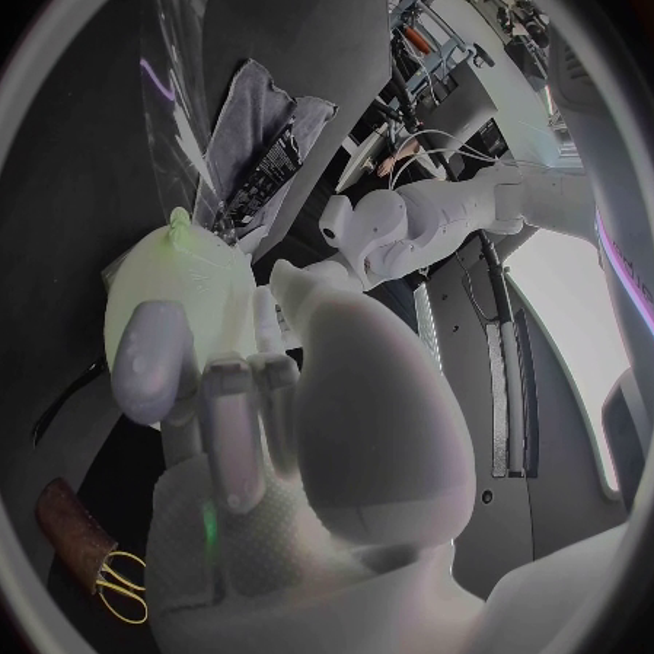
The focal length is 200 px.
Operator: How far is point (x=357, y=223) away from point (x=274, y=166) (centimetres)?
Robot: 13.9 cm
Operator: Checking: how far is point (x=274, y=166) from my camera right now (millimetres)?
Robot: 246 mm
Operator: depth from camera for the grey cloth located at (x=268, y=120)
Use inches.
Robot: 7.3 in
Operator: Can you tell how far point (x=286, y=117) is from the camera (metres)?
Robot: 0.198 m
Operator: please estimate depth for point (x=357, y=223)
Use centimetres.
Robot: 26.1 cm
